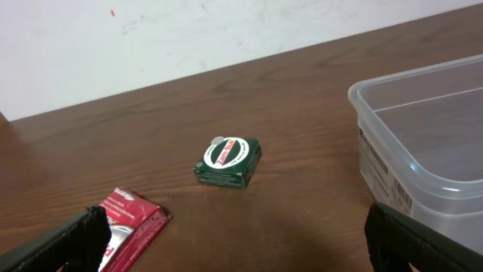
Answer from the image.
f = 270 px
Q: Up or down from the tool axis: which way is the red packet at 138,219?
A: In the gripper's own frame, pointing straight at the red packet at 138,219 requires the gripper to move down.
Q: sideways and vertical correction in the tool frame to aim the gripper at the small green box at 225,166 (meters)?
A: It's 0.005 m to the left and 0.110 m down.
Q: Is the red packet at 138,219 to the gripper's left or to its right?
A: Going by the photo, left.
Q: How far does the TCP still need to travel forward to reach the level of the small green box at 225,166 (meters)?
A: Estimated 0.186 m.
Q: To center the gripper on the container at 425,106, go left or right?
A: From what I can see, right.
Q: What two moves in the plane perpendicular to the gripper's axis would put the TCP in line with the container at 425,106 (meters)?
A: The alignment correction needed for the container at 425,106 in the gripper frame is 0.203 m to the right and 0.036 m down.
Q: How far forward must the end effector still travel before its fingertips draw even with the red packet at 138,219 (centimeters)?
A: 12.8 cm along the approach axis.
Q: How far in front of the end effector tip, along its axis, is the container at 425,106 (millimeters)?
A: 187 mm.
